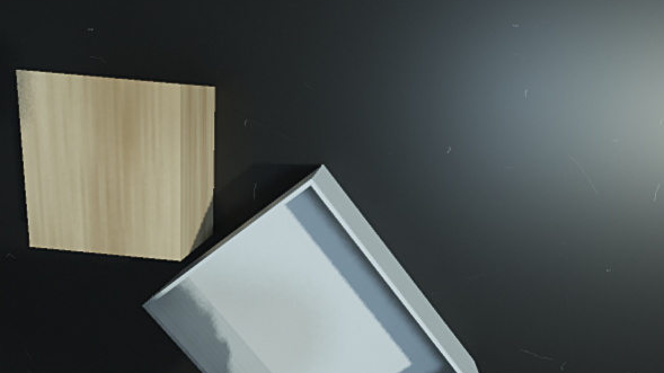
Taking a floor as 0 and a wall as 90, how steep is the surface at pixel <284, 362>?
0 deg

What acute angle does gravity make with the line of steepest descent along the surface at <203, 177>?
0 deg

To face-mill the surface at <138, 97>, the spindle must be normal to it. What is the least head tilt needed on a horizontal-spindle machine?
90 deg

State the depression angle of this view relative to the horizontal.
78 deg

